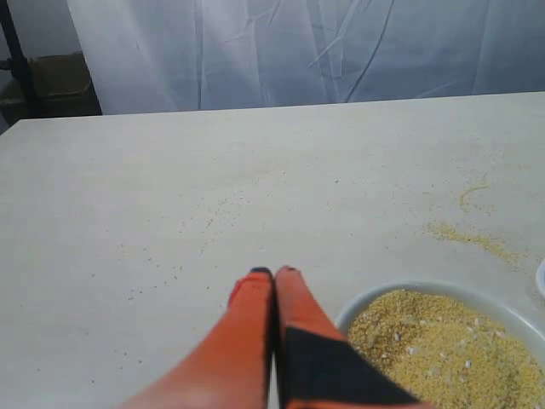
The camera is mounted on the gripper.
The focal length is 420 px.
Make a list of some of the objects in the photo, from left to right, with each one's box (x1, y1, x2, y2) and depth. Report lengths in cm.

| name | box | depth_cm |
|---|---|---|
| brown box | [0, 53, 101, 125] | 82.9 |
| bowl of yellow grains | [336, 282, 545, 409] | 24.5 |
| white bowl | [336, 281, 545, 368] | 24.8 |

